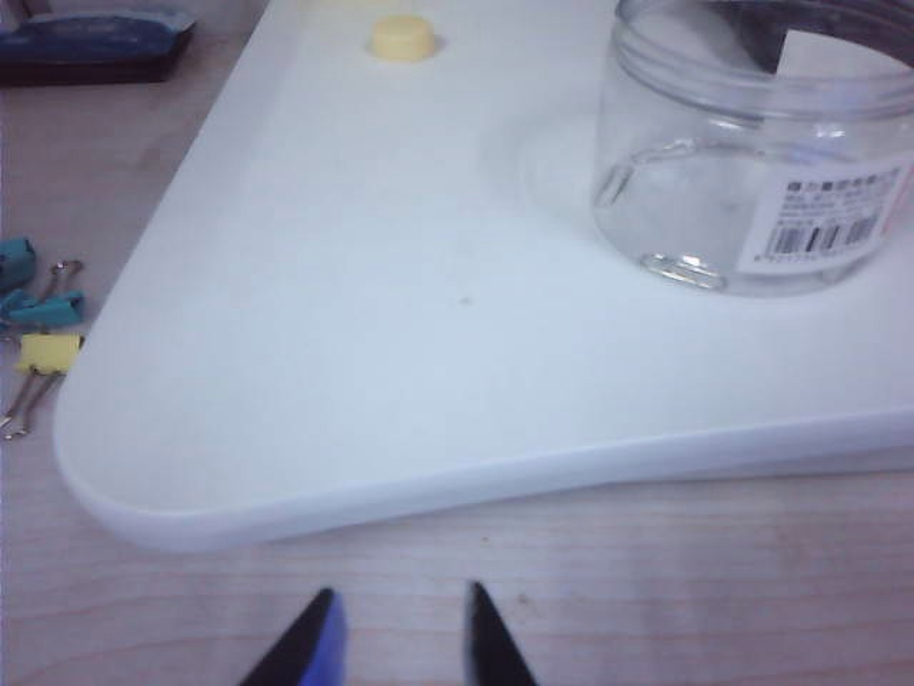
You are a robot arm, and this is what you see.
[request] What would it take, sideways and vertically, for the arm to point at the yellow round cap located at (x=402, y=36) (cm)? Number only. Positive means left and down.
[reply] 2.8, -5.6
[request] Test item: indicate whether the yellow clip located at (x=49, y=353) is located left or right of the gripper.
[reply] left
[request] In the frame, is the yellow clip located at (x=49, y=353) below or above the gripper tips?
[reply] above
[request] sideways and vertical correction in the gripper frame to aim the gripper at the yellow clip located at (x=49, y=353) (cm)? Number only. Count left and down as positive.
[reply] 17.0, 5.7
